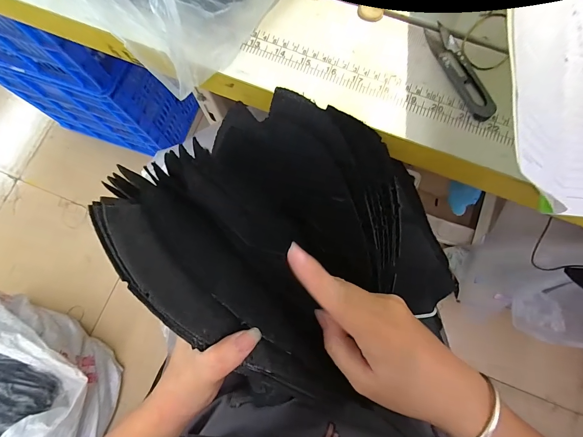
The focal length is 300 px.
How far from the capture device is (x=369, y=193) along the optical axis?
23.9 cm

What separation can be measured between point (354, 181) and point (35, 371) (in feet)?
2.980

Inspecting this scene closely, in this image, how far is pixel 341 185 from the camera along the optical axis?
0.240 m

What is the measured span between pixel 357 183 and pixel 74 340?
0.953m

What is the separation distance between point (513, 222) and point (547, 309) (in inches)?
8.22

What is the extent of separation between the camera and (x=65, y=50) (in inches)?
22.94

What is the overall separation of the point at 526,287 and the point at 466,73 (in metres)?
0.578

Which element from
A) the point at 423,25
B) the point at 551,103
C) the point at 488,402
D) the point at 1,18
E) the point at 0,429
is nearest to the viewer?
the point at 488,402

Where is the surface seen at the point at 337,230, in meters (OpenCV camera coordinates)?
(0.038, 0.010, 0.245)

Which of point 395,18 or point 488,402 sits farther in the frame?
point 395,18

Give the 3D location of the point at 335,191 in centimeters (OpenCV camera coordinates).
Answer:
(3.6, -2.2, 24.2)

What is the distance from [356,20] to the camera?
0.926 feet

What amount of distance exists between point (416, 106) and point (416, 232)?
0.125 m

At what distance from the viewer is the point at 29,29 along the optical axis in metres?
0.549

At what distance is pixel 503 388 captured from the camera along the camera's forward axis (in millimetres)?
930

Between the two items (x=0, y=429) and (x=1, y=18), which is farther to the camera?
(x=0, y=429)

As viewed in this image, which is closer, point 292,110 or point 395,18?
point 292,110

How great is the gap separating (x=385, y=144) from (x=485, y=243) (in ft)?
2.308

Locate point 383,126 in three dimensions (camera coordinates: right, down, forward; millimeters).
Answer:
(81, -81, 264)

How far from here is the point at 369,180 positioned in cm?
24.0

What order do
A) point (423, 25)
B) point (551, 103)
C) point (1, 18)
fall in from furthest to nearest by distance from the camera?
point (1, 18) → point (423, 25) → point (551, 103)

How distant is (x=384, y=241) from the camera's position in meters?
0.244

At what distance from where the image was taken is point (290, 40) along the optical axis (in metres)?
0.279
